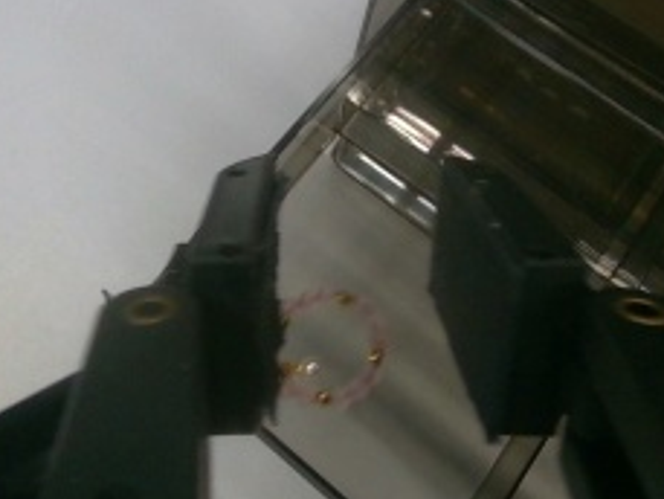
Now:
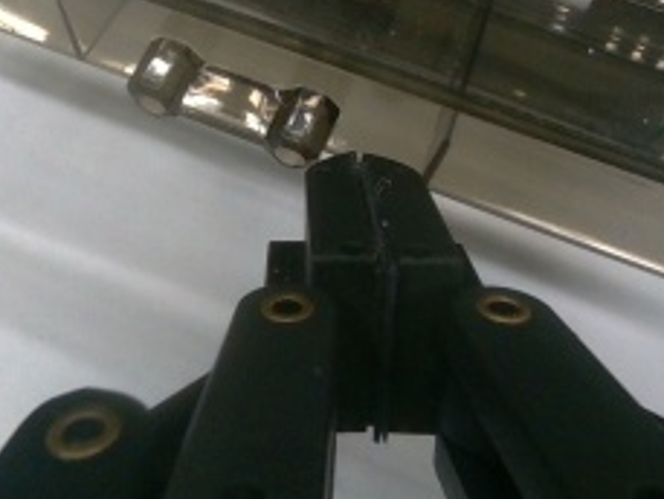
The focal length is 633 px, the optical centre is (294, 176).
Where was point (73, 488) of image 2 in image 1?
on the gripper
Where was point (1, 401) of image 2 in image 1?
out of view
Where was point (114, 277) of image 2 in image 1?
out of view
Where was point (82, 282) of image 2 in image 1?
out of view
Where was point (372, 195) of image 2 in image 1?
on the gripper
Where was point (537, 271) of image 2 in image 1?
out of view
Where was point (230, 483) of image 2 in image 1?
on the gripper
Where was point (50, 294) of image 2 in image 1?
out of view
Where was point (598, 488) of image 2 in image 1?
on the gripper
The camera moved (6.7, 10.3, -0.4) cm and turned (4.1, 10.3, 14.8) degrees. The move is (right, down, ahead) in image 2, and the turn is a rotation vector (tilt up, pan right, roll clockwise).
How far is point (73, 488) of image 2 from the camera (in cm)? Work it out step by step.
Match in image 1: it moves with the camera, so can't triangulate
Depth by eye ≈ 5.1 cm
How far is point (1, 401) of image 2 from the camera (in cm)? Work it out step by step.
Match in image 1: out of view, so can't triangulate
Depth by eye ≈ 15.3 cm
